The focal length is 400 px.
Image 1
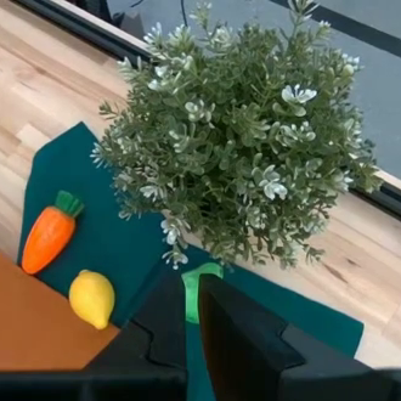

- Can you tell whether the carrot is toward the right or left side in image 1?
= left
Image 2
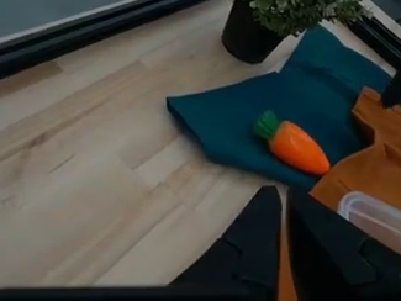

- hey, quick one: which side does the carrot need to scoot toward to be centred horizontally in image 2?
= left
